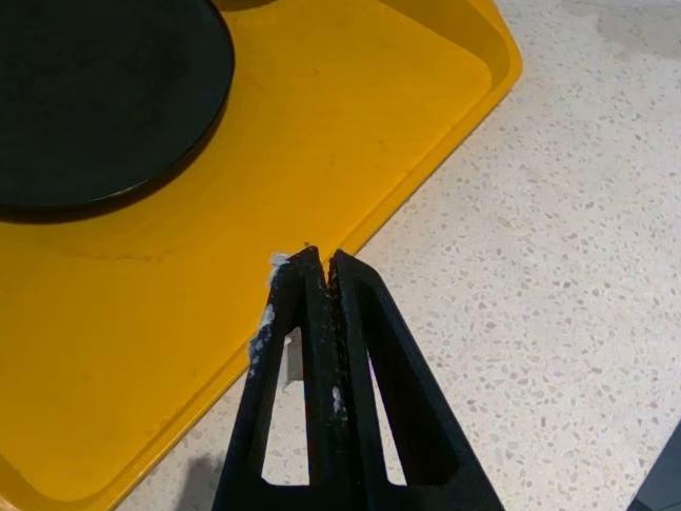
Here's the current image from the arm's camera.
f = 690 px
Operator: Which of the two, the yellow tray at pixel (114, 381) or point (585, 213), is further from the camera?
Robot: Point (585, 213) lies farther out.
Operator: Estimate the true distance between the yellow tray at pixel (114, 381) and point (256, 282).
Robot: Looks like 8.7 cm.
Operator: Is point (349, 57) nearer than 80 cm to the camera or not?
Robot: Yes.
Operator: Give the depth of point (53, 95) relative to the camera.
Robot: Its depth is about 38.9 cm.
